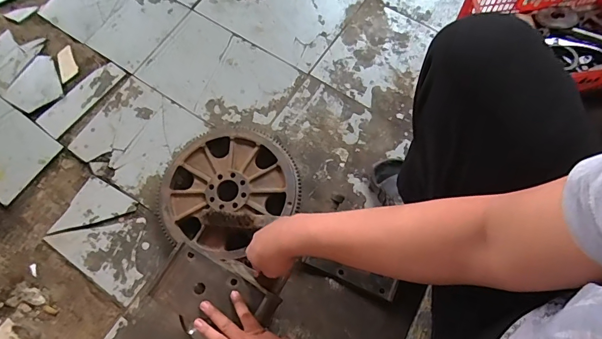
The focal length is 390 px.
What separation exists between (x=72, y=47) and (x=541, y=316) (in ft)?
3.77

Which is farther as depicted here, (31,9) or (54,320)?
(31,9)

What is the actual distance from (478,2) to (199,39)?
67.2 cm

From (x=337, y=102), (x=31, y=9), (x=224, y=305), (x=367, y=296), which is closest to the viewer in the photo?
(x=224, y=305)

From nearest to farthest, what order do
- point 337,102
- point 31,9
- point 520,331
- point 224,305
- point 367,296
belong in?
point 520,331
point 224,305
point 367,296
point 337,102
point 31,9

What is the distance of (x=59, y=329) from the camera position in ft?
2.71

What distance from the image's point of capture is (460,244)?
40.5 cm

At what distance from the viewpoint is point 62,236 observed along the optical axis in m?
0.87

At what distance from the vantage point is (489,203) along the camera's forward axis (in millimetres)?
390

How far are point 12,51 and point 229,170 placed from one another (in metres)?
0.67

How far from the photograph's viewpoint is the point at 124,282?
2.761 ft

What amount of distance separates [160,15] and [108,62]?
0.18 meters

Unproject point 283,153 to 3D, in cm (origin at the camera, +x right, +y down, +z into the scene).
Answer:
(-3.9, -3.7, 88.2)

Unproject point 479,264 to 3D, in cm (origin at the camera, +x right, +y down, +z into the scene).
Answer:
(18.2, 9.7, 40.0)

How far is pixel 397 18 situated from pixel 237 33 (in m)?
0.41

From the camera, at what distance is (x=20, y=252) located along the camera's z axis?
87.1 centimetres

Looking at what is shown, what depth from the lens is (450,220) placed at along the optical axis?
406 millimetres

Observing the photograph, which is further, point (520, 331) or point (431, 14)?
point (431, 14)

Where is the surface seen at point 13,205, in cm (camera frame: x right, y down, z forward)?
(-66.1, 8.4, 90.2)

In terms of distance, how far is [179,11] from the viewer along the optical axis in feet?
3.42

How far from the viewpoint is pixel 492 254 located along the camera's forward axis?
1.274ft

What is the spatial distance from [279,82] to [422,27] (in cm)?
38.3

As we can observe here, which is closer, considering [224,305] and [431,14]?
[224,305]
